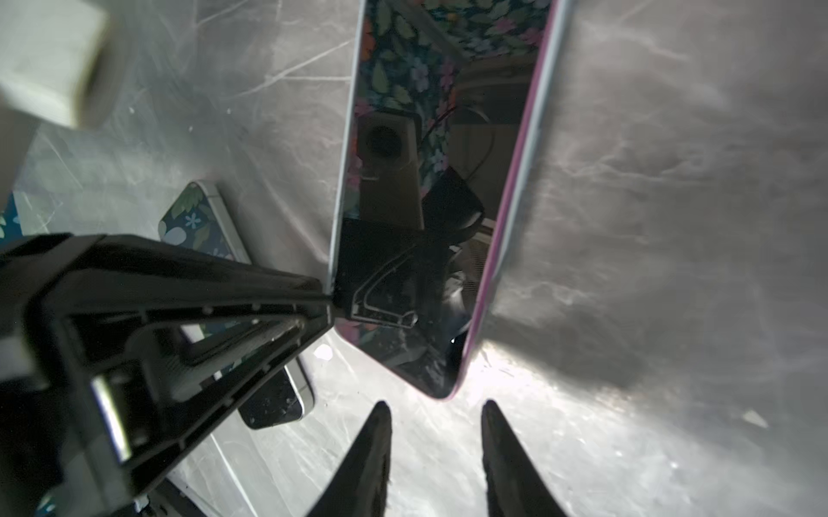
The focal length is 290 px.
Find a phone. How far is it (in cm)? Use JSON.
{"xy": [455, 61], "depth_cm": 10.4}
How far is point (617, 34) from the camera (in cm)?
8.7
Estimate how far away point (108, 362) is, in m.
0.078
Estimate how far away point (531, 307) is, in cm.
11.1
